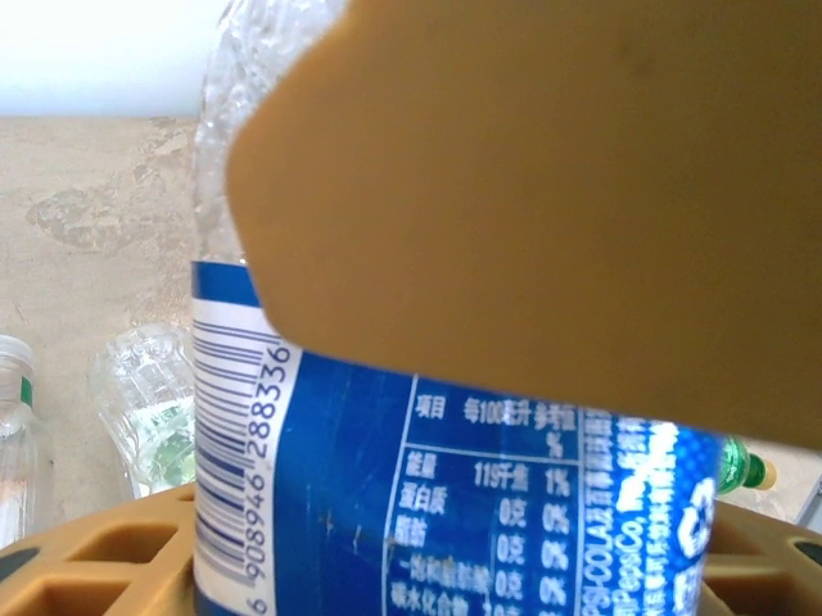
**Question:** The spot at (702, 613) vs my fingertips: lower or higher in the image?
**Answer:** lower

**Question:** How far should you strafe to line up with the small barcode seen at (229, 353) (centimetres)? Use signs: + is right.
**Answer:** -1.9

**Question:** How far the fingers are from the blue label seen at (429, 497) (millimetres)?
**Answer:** 49

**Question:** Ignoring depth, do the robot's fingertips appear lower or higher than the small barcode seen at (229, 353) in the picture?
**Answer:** lower

